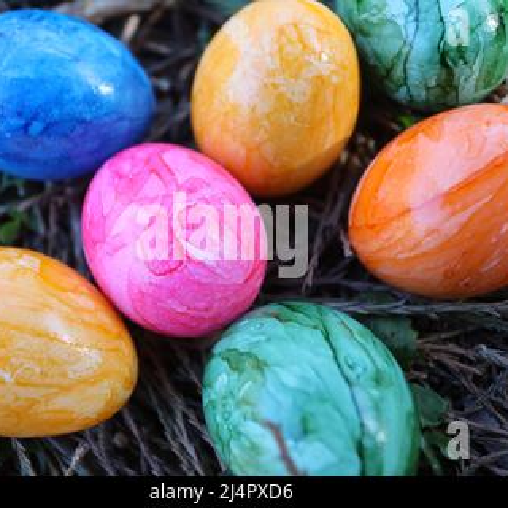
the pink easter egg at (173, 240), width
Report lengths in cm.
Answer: Close to 4 cm.
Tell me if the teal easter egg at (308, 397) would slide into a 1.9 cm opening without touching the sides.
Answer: Nope
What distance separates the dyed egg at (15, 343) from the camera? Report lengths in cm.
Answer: I'd estimate 26 cm.
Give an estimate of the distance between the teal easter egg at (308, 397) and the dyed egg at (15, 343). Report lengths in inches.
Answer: 3 in
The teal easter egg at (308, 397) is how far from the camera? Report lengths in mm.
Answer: It's about 247 mm away.
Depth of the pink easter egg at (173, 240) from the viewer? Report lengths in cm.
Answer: Approximately 26 cm.
